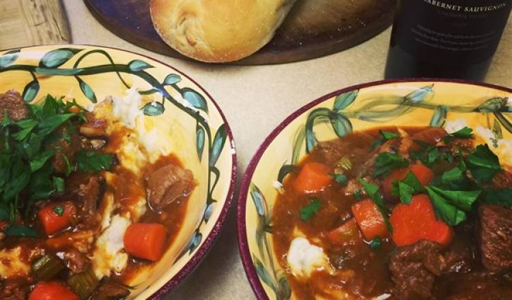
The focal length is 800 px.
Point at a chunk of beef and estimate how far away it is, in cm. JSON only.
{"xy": [345, 148], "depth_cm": 51.5}
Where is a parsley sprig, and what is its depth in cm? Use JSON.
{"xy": [377, 200], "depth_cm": 46.3}
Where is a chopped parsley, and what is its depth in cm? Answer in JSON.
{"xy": [452, 204], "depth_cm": 44.7}
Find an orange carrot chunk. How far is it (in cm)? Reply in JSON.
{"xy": [418, 223], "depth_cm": 45.2}
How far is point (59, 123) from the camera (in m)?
0.515
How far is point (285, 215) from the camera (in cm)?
47.7
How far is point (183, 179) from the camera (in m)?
0.507
